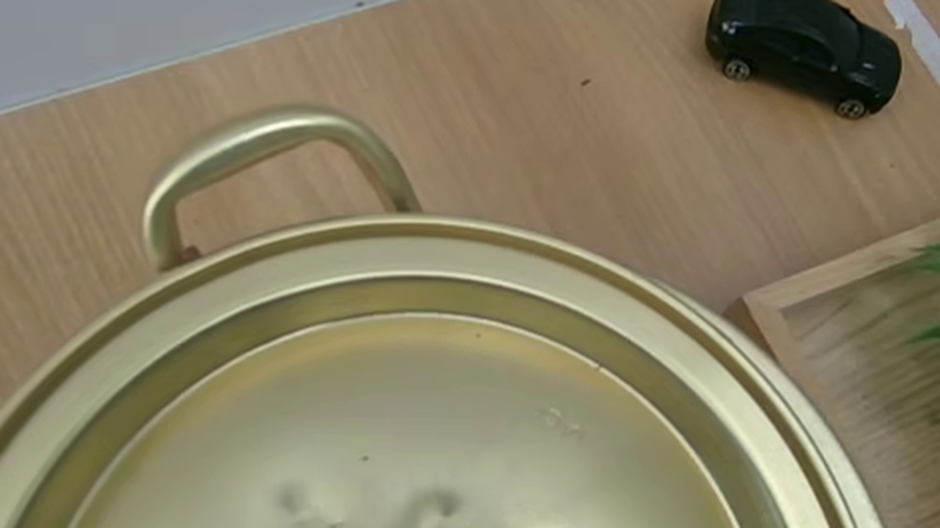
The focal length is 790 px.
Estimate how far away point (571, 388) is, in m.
0.160
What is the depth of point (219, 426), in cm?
15.1
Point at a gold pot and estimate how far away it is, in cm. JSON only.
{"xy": [414, 384], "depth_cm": 15.8}
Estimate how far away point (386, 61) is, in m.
0.261
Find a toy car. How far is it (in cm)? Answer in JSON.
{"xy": [780, 33], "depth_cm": 25.4}
